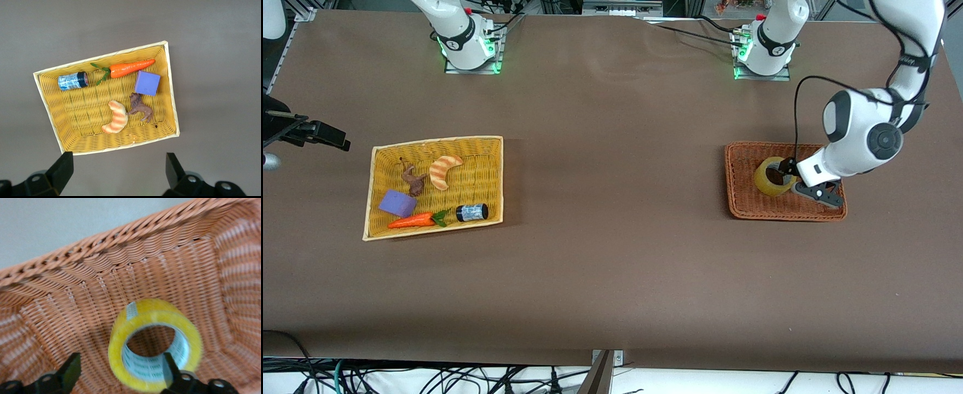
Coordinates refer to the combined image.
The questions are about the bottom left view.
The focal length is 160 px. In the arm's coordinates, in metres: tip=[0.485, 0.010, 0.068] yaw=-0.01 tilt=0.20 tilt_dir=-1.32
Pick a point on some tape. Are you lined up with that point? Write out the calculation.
Tape: pixel (122, 361)
Where the gripper would land: (121, 351)
Gap right in the image ≈ 0.000 m
Gap up in the image ≈ -0.014 m
Image right, in the arm's axes = (cos(yaw), sin(yaw)) = (cos(-0.01), sin(-0.01)) = (1.000, -0.010)
Image up, in the arm's axes = (-sin(yaw), cos(yaw)) = (0.010, 1.000)
Move = gap right · image right + gap up · image up = 0.000 · (1.000, -0.010) + (-0.014) · (0.010, 1.000) = (0.000, -0.014) m
New position = tip + move = (0.485, 0.010) + (0.000, -0.014) = (0.485, -0.004) m
Length of the move = √(0.000² + (-0.014)²) = 0.014 m
Lined up (within 0.02 m)? 0.014 < 0.02, so yes
